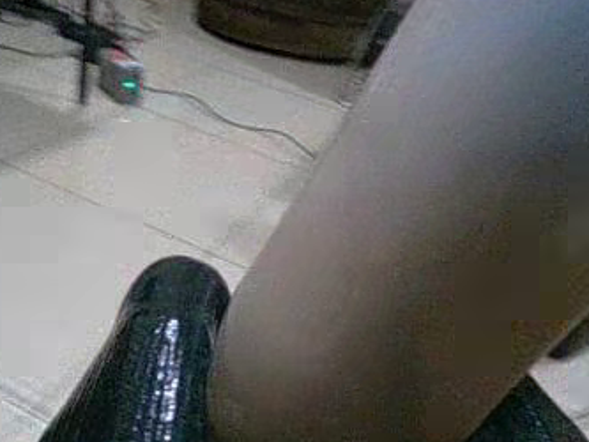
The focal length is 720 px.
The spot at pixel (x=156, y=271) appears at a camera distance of 8.0 cm.
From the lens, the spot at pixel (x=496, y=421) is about 6.1 cm away.
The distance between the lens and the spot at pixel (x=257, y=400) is 6.1 cm.
